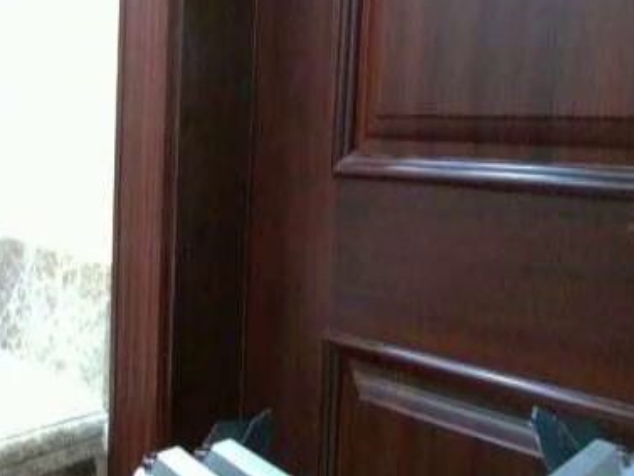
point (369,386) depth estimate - 53.6 cm.
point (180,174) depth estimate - 55.9 cm.
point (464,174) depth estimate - 47.4 cm.
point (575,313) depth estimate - 41.8 cm.
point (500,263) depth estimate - 45.6 cm.
